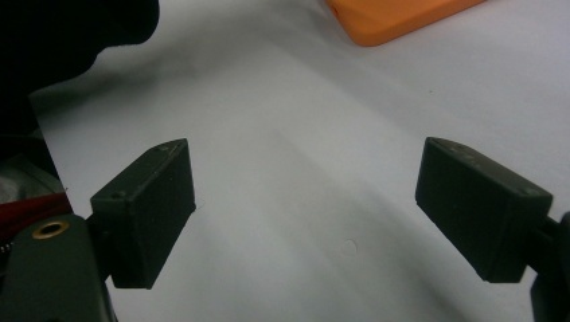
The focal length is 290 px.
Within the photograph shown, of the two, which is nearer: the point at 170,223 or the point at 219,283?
the point at 170,223

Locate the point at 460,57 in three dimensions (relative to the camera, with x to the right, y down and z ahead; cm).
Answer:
(9.3, -5.5, 15.4)

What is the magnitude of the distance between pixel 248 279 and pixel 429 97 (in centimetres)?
12.4

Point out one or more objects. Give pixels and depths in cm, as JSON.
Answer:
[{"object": "phone case", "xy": [395, 18], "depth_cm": 16.6}]

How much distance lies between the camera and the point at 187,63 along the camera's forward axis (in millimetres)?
216

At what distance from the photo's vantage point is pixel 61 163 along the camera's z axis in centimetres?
20.1

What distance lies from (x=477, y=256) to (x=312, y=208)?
0.240 ft

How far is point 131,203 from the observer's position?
6.4 cm

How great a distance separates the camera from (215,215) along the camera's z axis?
0.484 feet

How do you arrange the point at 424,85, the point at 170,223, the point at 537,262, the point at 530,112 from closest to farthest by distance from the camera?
1. the point at 537,262
2. the point at 170,223
3. the point at 530,112
4. the point at 424,85

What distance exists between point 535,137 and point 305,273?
0.11 meters

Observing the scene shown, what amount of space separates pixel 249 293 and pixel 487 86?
0.485ft

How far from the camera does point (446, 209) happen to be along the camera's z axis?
0.08 metres

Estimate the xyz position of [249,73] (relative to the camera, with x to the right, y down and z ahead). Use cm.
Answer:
(-2.3, -5.8, 19.2)

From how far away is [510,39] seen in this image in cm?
15.1

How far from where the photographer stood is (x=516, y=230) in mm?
63

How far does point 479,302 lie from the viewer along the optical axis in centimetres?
10.1

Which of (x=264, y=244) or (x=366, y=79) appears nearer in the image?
(x=264, y=244)
